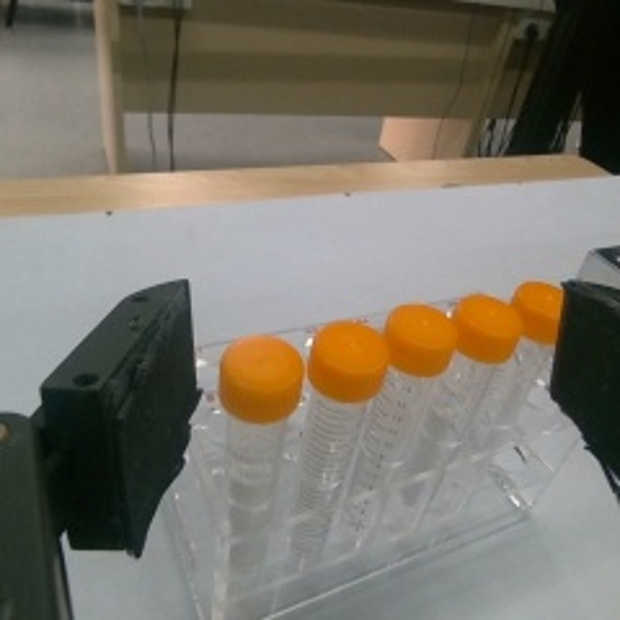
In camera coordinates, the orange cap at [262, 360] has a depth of 5.4 inches.
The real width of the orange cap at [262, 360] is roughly 0.8 inches.
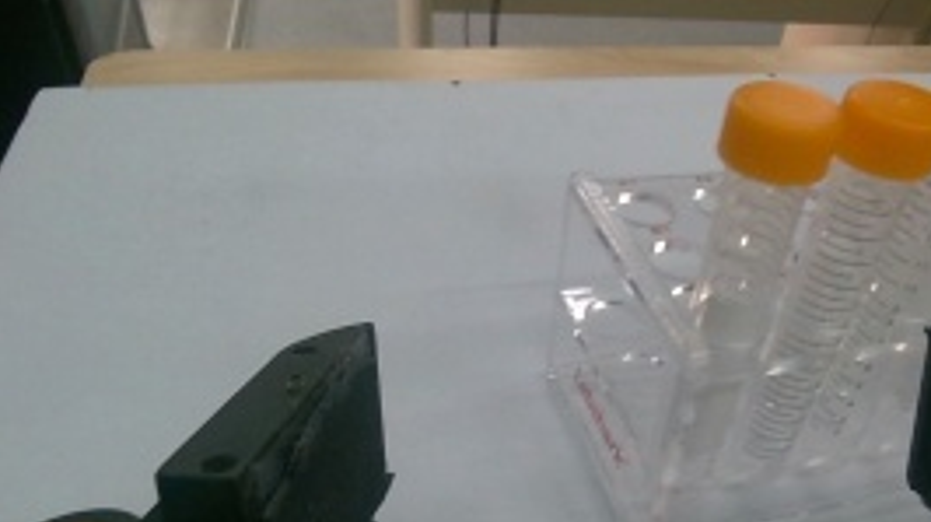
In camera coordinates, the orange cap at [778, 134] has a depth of 5.2 inches.
